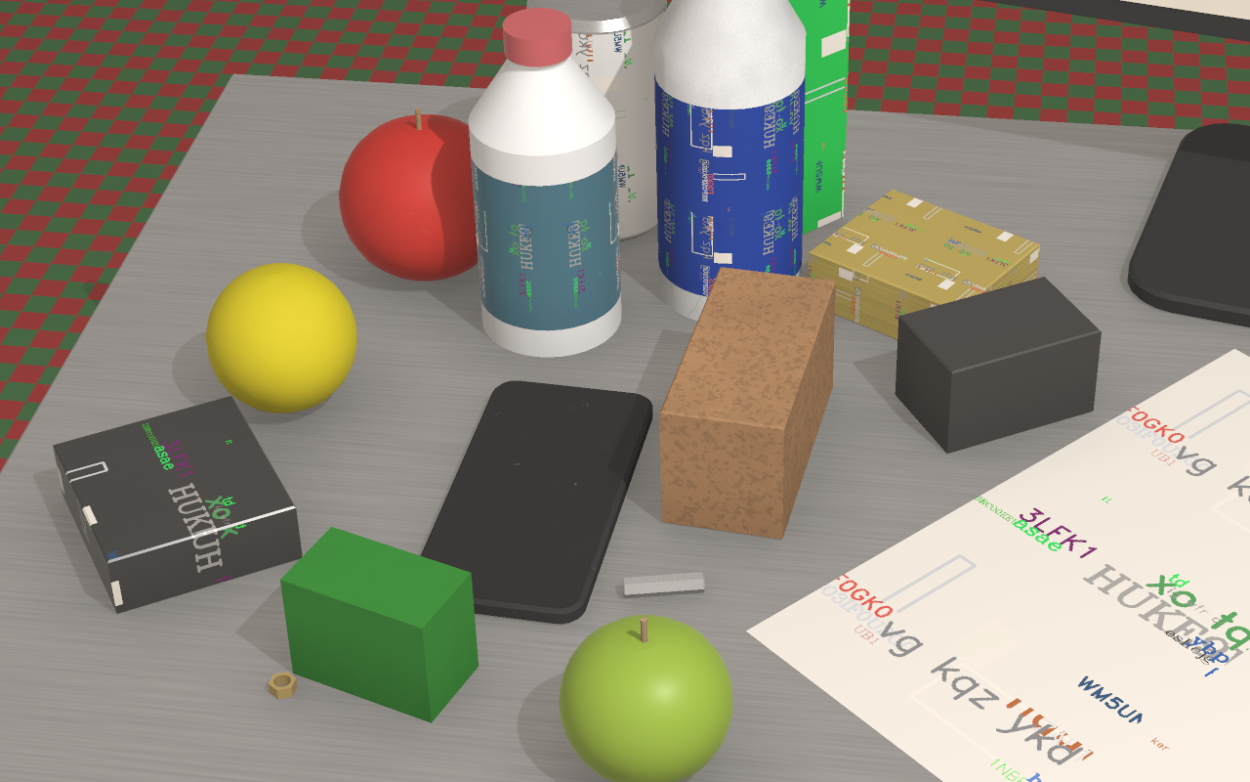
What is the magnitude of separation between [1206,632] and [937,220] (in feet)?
0.90

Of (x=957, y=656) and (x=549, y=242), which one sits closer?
(x=957, y=656)

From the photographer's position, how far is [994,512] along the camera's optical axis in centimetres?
106.9

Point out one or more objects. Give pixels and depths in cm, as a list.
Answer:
- nut (282, 680): 99.3 cm
- block (381, 623): 95.6 cm

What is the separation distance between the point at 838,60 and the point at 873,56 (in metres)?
2.15

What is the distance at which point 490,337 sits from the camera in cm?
118.2

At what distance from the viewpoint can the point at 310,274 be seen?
3.662 feet

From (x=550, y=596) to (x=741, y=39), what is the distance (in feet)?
0.86

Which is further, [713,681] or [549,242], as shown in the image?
[549,242]

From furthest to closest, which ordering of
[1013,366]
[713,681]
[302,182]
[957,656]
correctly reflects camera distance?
[302,182] → [1013,366] → [957,656] → [713,681]

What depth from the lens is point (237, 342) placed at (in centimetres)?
109.9

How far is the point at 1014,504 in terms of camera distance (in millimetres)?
1073

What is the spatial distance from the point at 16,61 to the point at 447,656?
8.444 ft

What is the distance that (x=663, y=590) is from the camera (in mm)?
1027

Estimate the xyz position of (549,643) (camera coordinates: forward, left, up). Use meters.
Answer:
(1.010, 0.030, -0.100)

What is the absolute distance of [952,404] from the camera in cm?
108.6

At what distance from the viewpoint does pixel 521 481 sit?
1.08 metres

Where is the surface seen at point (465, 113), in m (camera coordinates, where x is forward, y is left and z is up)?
(1.353, 0.085, 0.147)
